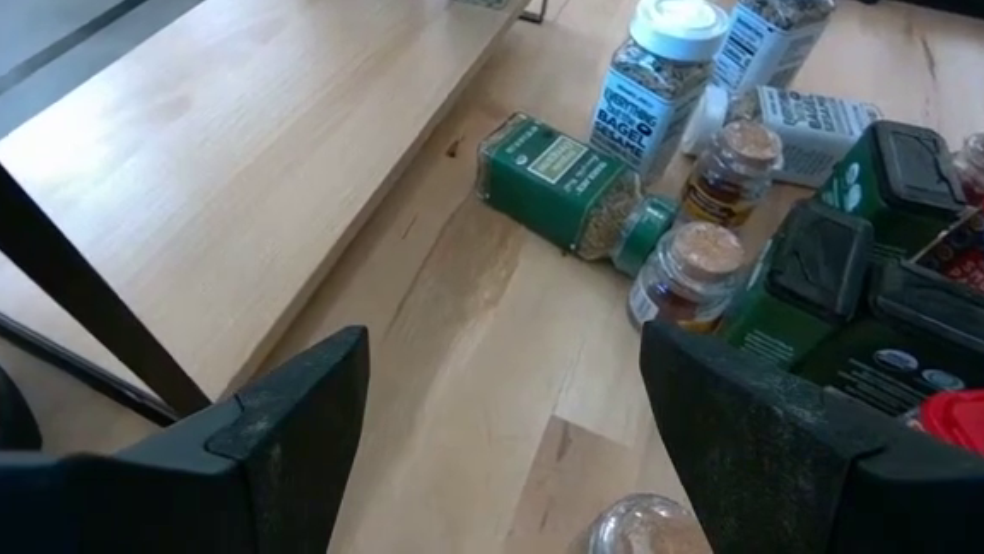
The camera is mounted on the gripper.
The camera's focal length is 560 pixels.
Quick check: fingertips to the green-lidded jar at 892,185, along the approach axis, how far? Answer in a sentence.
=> In the gripper's forward direction, the gap from the tips to the green-lidded jar at 892,185 measures 13.9 centimetres.
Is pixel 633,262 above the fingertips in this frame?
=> Yes.
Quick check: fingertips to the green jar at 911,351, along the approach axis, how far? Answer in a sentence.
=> In the gripper's forward direction, the gap from the tips to the green jar at 911,351 measures 8.3 centimetres.
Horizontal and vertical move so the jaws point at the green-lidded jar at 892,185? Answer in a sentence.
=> Relative to where the gripper currently aims, the green-lidded jar at 892,185 lies 18.3 centimetres right and 0.1 centimetres up.
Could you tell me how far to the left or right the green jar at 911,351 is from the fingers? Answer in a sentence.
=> Measured left/right from the fingertips, the green jar at 911,351 sits 16.1 centimetres right.
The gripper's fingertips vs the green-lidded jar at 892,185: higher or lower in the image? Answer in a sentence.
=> The gripper's fingertips are lower in the image.
